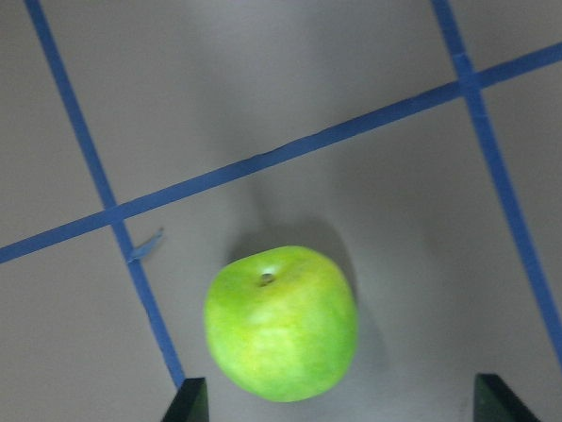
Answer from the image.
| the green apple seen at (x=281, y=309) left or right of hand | left |
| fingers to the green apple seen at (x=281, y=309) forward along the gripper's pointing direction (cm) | 5.6 |
